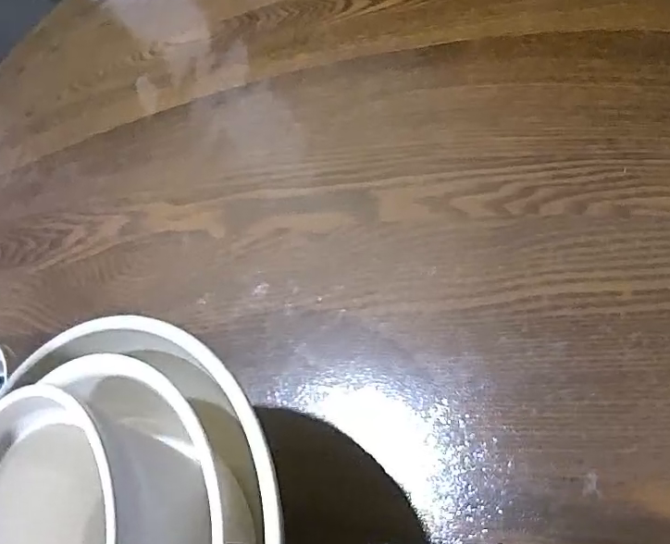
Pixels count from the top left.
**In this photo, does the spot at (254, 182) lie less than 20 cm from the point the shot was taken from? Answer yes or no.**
no

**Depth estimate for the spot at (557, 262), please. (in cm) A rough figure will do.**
18 cm

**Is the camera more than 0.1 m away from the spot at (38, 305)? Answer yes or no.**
yes

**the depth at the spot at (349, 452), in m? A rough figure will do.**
0.17 m

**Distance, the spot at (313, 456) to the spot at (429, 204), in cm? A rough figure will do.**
10 cm

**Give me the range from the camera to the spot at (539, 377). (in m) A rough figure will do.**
0.16 m

